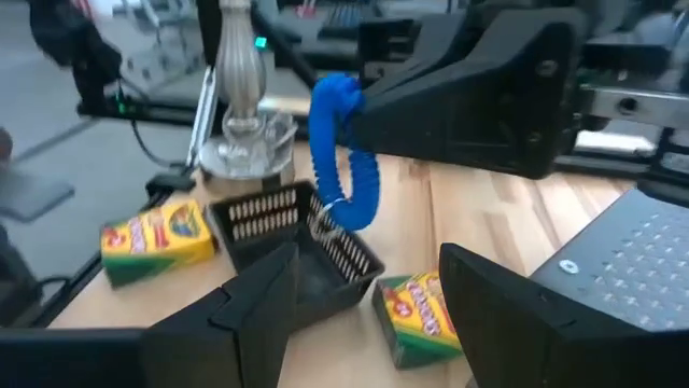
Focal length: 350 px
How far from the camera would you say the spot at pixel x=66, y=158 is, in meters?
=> 1.767 meters
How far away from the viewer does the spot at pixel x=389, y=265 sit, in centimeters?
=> 36.9 centimeters
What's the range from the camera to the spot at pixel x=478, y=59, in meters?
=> 0.124 meters
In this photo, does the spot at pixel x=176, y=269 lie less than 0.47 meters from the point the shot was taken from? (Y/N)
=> Y
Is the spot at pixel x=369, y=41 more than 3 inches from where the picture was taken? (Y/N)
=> Y
